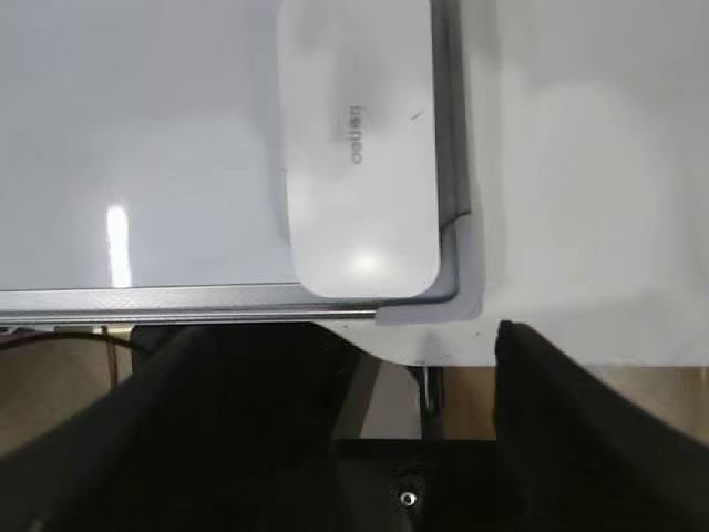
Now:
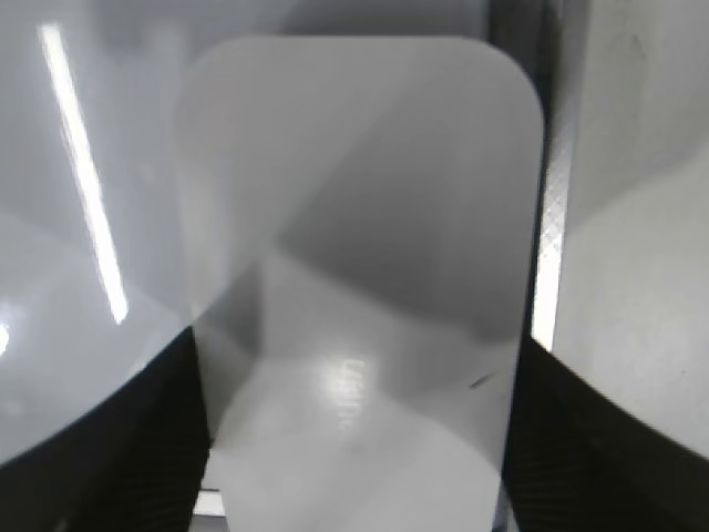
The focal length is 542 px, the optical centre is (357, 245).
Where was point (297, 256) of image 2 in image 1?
[334, 59]
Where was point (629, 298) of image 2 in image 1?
[515, 134]
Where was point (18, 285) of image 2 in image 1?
[178, 135]
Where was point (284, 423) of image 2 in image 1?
[323, 146]
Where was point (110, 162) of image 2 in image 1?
[242, 58]
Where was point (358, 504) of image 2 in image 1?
[359, 195]
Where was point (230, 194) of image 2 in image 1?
[306, 32]
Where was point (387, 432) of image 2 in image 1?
[375, 148]
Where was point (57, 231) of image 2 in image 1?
[207, 99]
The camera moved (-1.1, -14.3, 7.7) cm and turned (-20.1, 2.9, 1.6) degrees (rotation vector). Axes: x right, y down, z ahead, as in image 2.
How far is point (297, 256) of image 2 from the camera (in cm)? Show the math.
Match in image 1: (334, 59)
Lens distortion: small
Without the rotation = (334, 59) rotated by (20.1, -2.9, -1.6) degrees = (289, -195)
Disparity in y = -195 − 256 = -451 px
Pixels from centre = -195 − 245 = -440 px
Depth = (focal length × move down − pixels from centre × move ahead) ÷ disparity = (542 × (-14.3) − (-440) × 7.7) ÷ (-451) = (-7750.6 − (-3388)) ÷ (-451) = -4362.6 ÷ (-451) = 9.7 cm
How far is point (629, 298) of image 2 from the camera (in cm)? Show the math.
Match in image 1: (515, 134)
Lens distortion: small
Without the rotation = (515, 134) rotated by (20.1, -2.9, -1.6) degrees = (500, -91)
Disparity in y = -91 − 298 = -389 px
Pixels from centre = -91 − 245 = -336 px
Depth = (focal length × move down − pixels from centre × move ahead) ÷ disparity = (542 × (-14.3) − (-336) × 7.7) ÷ (-389) = (-7750.6 − (-2587.2)) ÷ (-389) = -5163.4 ÷ (-389) = 13.3 cm
